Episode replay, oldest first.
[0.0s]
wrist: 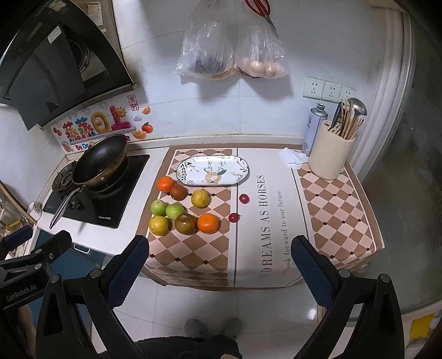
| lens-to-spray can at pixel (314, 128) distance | 0.588 m. |
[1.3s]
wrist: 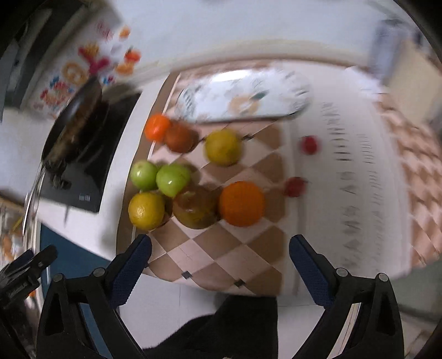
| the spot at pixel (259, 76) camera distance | 0.314 m. |
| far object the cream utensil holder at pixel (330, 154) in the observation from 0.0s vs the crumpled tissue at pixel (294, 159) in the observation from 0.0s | The crumpled tissue. |
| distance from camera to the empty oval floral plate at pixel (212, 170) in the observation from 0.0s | 0.656 m. |
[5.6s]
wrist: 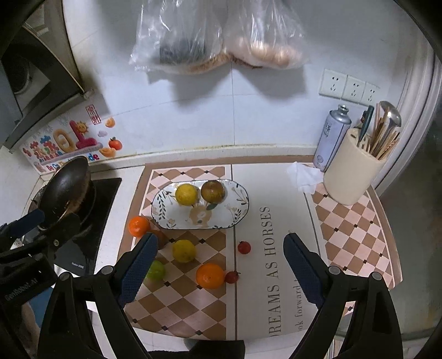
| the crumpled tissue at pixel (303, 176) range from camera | 0.504 m. |
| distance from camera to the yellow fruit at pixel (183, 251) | 0.359 m. |
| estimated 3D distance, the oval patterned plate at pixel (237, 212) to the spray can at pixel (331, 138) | 0.367 m. |
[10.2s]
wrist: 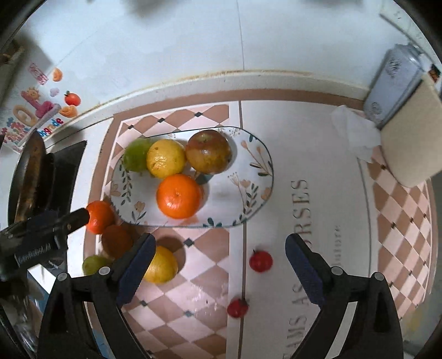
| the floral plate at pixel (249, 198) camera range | 0.236 m. |
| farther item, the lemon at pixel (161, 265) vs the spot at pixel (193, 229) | The spot at pixel (193, 229). |
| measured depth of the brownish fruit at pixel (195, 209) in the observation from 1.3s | 0.204 m. |
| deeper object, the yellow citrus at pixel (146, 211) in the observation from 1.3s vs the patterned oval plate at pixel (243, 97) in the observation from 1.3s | The patterned oval plate. |
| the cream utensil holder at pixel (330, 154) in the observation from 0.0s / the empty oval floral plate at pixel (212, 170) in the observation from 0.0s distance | 0.452 m. |
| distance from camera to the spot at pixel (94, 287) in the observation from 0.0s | 0.052 m. |
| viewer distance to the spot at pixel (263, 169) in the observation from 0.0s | 0.654 m. |
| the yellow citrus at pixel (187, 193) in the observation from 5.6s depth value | 0.436 m. |
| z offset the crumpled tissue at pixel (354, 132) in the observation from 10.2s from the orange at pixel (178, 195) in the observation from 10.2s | 0.036 m. |
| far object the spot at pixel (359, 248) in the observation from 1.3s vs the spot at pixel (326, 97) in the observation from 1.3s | The spot at pixel (326, 97) in the observation from 1.3s. |
